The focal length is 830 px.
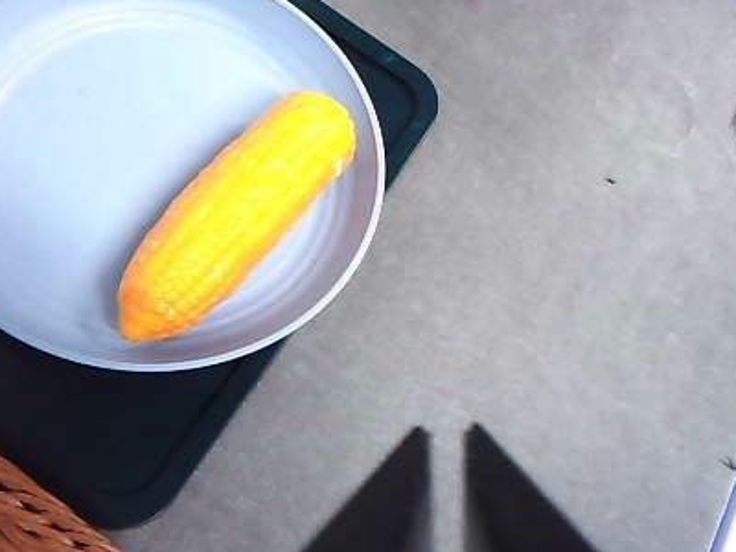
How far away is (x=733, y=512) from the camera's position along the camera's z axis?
408 mm

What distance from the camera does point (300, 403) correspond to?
386mm

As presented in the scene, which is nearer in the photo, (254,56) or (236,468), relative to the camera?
(236,468)

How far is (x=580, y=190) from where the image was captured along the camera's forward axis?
1.493 ft

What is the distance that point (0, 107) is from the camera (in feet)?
1.29

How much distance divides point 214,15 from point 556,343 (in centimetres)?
24.0

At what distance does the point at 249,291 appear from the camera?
1.258ft

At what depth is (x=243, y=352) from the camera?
351 millimetres

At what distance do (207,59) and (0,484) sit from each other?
0.22m

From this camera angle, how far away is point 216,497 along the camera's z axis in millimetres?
367

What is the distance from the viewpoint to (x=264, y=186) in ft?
1.21

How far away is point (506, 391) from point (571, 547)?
0.33m

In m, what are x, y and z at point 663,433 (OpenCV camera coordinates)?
(0.150, 0.080, 0.417)

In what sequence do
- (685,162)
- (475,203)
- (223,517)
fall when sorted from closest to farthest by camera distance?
(223,517) → (475,203) → (685,162)

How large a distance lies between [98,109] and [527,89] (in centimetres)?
22.8

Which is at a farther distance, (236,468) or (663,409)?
(663,409)

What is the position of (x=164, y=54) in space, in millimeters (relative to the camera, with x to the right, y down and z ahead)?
(-100, -110, 422)

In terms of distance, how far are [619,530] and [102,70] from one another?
1.088 ft

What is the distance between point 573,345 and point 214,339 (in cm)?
18.1

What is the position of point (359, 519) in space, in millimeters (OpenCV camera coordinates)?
(-1, 27, 93)

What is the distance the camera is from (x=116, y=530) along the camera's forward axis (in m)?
0.35

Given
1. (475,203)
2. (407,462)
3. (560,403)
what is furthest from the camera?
(475,203)

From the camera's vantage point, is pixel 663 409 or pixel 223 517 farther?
pixel 663 409
